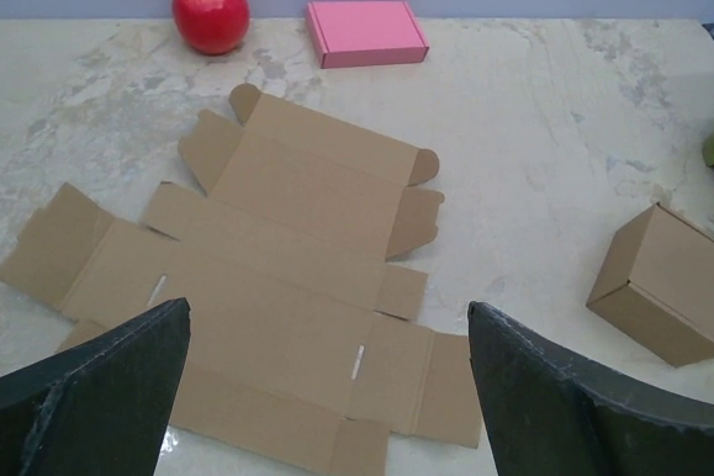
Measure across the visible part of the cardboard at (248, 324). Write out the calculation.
Actual size ≈ 18.0 cm
Endpoints: (209, 434), (283, 227)
Apparent size = sqrt((283 - 209)^2 + (434 - 227)^2) = 220 px
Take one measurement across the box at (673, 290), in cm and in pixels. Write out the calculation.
Actual size ≈ 12.3 cm
Endpoints: (638, 342), (710, 237)
Apparent size = sqrt((710 - 638)^2 + (342 - 237)^2) = 127 px
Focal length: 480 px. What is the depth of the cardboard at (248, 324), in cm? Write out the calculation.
Depth = focal length * actual size / apparent size = 480 * 18.0 / 220 = 39.3 cm
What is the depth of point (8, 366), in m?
0.343
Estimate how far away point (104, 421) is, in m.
0.095
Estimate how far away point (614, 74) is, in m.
0.650
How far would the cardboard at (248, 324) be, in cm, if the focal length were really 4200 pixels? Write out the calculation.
Depth = focal length * actual size / apparent size = 4200 * 18.0 / 220 = 343.6 cm
